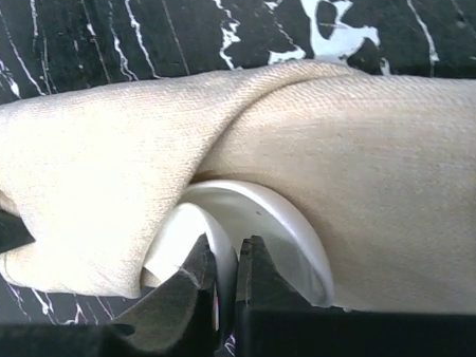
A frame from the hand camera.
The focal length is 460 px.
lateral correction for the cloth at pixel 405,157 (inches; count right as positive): 1.8
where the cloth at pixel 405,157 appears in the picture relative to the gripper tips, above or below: above
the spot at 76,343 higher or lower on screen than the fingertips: lower
